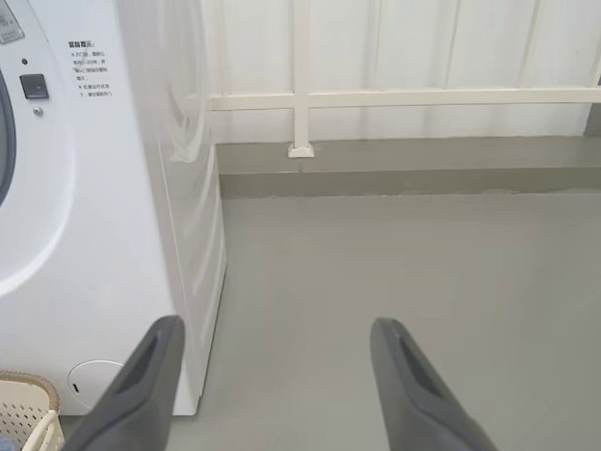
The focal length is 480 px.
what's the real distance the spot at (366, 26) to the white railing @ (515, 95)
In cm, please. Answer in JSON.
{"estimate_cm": 39.3}
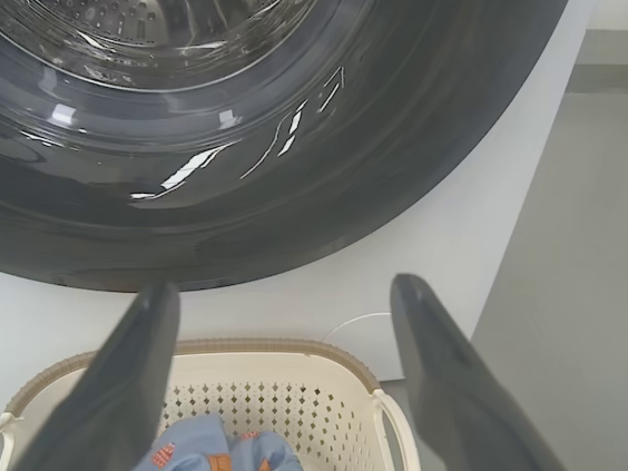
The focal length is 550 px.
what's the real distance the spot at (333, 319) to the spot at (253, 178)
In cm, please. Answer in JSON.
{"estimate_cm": 19.4}
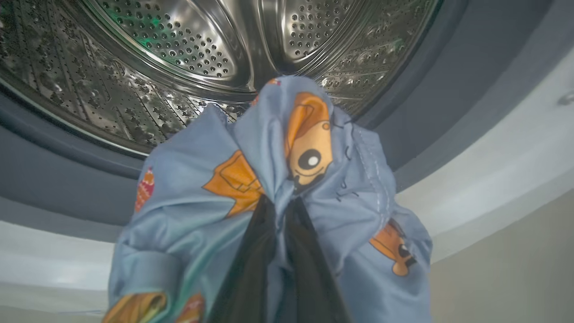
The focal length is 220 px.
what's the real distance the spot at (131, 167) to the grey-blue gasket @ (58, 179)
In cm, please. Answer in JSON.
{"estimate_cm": 5.4}
